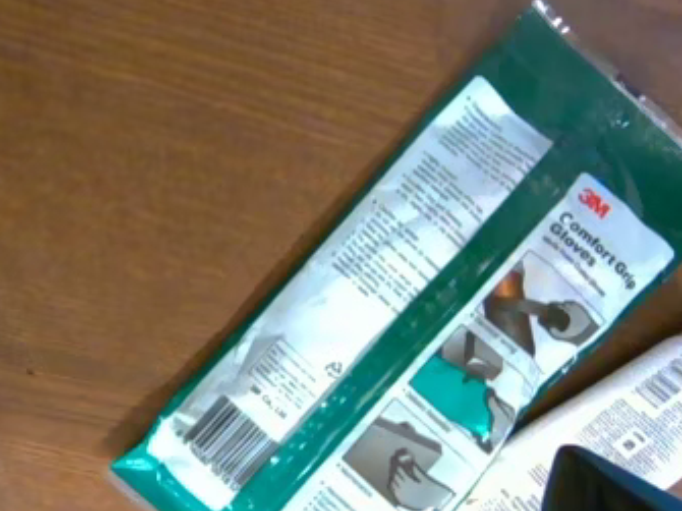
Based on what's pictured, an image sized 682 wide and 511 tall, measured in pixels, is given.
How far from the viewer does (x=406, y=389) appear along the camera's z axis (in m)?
0.329

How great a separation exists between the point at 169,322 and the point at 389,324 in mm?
107

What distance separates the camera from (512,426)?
336 mm

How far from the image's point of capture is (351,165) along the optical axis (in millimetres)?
334

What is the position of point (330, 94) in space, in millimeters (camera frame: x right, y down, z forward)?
(-6, -79, 330)

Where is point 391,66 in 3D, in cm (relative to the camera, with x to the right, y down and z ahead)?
(2.4, -9.4, 33.6)

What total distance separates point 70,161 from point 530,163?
224 mm

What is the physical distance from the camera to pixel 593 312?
0.343 m

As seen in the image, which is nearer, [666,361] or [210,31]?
[210,31]

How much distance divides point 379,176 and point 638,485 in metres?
0.254

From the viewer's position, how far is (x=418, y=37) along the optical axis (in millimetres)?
339

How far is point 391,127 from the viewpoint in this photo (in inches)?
13.30

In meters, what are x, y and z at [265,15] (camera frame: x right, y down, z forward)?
(-0.037, -0.118, 0.321)

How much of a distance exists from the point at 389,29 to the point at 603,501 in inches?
11.20

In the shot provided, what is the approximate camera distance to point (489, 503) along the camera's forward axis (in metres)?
0.334

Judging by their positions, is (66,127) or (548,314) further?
(548,314)

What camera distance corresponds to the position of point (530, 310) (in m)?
0.338

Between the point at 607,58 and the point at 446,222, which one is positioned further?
the point at 607,58

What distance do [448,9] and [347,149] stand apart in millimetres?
87

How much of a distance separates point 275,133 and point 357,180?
0.153 ft

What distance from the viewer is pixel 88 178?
30.6cm
